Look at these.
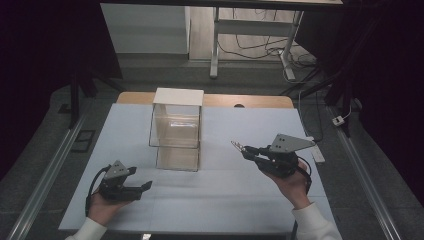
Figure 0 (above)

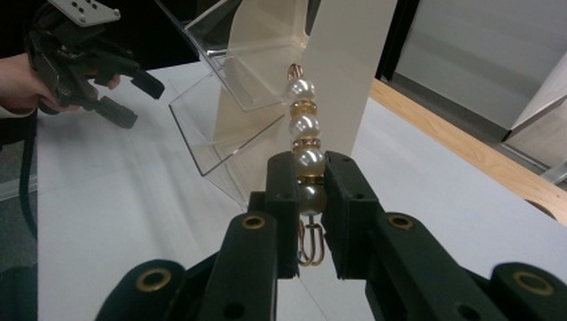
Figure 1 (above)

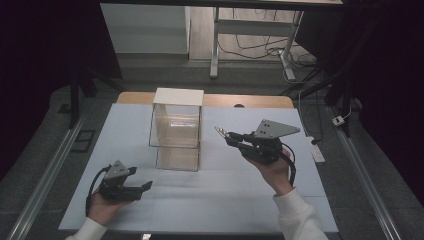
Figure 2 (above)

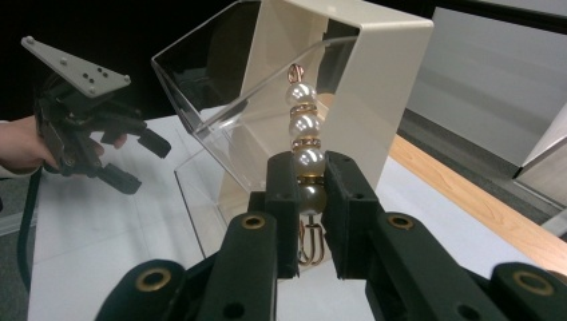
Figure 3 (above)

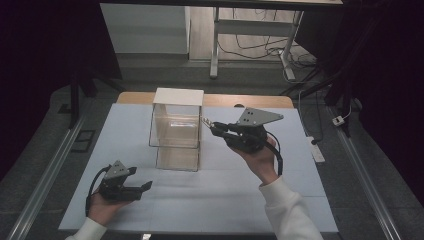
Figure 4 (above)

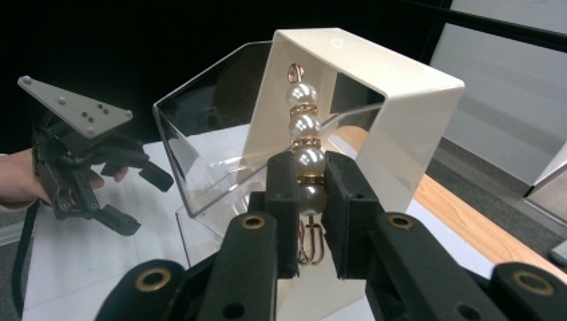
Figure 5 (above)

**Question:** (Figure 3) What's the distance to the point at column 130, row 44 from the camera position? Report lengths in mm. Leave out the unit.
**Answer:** 728

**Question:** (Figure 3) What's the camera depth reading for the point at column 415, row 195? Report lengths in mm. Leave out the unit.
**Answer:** 418

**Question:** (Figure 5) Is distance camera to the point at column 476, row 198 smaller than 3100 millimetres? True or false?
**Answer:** True.

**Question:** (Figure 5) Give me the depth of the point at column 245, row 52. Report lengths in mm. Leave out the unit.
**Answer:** 238

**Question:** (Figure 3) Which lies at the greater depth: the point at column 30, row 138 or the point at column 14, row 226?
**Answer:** point at column 14, row 226

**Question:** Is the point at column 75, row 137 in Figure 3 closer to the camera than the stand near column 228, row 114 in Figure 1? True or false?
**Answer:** True.

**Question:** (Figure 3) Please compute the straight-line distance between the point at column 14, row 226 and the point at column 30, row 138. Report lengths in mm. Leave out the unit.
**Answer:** 1146

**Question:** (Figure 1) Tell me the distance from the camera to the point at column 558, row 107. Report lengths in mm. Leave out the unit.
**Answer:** 1797

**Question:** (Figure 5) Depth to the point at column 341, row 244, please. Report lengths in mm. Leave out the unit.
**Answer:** 77

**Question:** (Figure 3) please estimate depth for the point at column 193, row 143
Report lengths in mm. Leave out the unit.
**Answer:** 490

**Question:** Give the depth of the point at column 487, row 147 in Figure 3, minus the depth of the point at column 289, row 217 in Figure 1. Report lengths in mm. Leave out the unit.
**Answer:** 1458

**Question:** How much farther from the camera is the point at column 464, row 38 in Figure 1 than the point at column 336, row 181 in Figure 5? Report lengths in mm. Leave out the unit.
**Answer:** 1397

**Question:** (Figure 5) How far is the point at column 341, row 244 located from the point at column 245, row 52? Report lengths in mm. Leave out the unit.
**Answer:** 200

